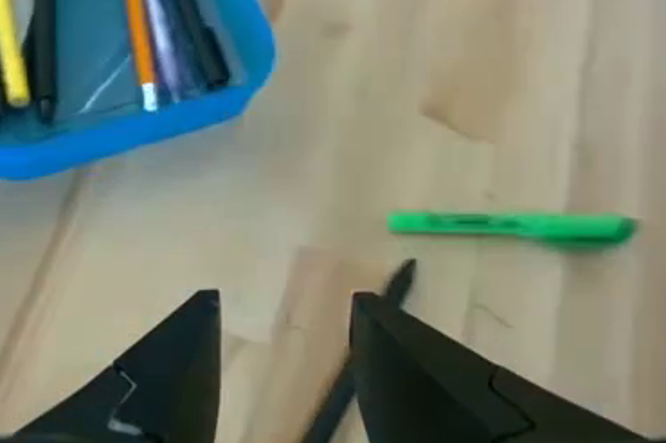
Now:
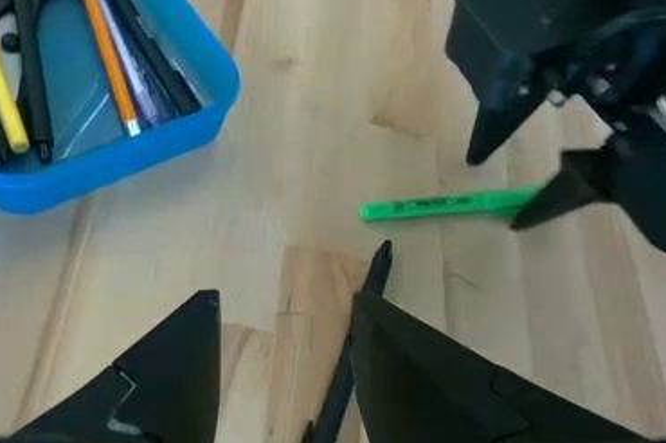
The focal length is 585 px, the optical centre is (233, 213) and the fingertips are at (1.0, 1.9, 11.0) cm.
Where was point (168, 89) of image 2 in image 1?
[196, 48]
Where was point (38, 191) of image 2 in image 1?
[31, 158]
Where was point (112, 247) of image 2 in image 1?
[107, 227]
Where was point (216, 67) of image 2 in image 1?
[252, 33]
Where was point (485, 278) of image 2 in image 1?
[516, 314]
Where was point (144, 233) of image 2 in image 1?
[145, 215]
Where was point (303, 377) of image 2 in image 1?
[291, 401]
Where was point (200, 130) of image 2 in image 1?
[225, 105]
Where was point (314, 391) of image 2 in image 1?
[298, 417]
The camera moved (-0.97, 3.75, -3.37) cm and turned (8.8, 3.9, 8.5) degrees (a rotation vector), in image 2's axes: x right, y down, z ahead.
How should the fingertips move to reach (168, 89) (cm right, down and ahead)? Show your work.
Match in image 1: (196, 48)
Lens distortion: small
Corrected for the turn = (196, 48) rotated by (-8.8, -3.9, -8.5) degrees = (141, 150)
Disparity in y = 150 - 89 = 61 px
Pixels from centre = 150 - 213 = -63 px
Depth = (focal length * move down - pixels from centre * move ahead) / disparity = (585 * 3.75 - (-63) * (-3.37)) / 61 = (2193.75 - 212.31) / 61 = 1981.44 / 61 = 32.5 cm
Right of the camera = (x - centre x) * depth / focal length = (168 - 233) * 32.5 / 585 = -3.6 cm
Down from the camera = (y - centre y) * depth / focal length = (89 - 213) * 32.5 / 585 = -6.9 cm
Offset = (right, down, depth) - fingertips = (-3.6, -6.9, 32.5) - (1.0, 1.9, 11.0) = (-4.6, -8.8, 21.5) cm
Would the fingertips close on that exact spot? no
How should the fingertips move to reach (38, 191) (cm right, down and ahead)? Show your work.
Match in image 1: (31, 158)
Lens distortion: small
Corrected for the turn = (31, 158) rotated by (-8.8, -3.9, -8.5) degrees = (-14, 282)
Disparity in y = 282 - 191 = 91 px
Pixels from centre = 282 - 213 = 69 px
Depth = (focal length * move down - pixels from centre * move ahead) / disparity = (585 * 3.75 - 69 * (-3.37)) / 91 = (2193.75 - (-232.53)) / 91 = 2426.28 / 91 = 26.7 cm
Right of the camera = (x - centre x) * depth / focal length = (38 - 233) * 26.7 / 585 = -8.9 cm
Down from the camera = (y - centre y) * depth / focal length = (191 - 213) * 26.7 / 585 = -1.0 cm
Offset = (right, down, depth) - fingertips = (-8.9, -1.0, 26.7) - (1.0, 1.9, 11.0) = (-9.9, -2.9, 15.7) cm
Would the fingertips close on that exact spot? no
